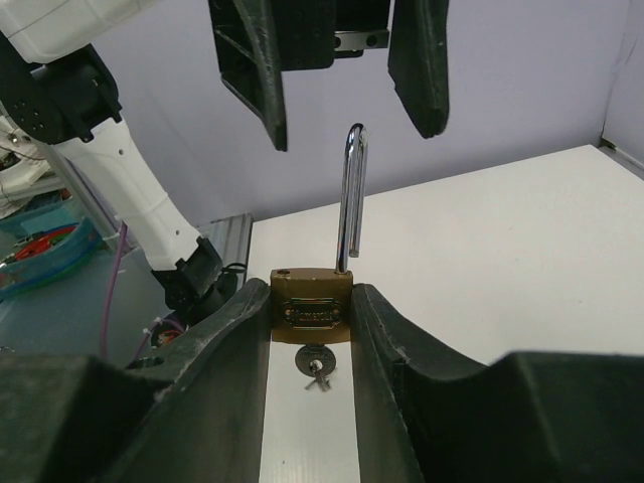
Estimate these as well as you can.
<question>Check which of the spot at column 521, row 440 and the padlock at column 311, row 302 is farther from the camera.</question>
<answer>The padlock at column 311, row 302</answer>
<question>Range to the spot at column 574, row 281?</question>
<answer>~53.4 cm</answer>
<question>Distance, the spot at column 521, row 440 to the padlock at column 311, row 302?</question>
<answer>~10.7 cm</answer>
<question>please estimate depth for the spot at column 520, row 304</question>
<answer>~52.5 cm</answer>
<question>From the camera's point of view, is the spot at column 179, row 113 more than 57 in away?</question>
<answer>No</answer>
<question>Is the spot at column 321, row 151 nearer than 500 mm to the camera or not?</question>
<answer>No</answer>
